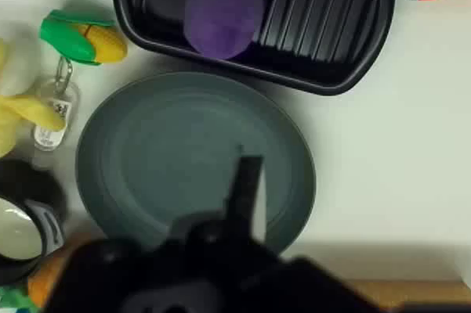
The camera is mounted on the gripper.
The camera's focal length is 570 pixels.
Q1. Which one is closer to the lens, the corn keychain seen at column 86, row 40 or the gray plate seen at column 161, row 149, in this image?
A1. corn keychain

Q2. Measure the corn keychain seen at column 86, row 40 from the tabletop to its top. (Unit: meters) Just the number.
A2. 0.040

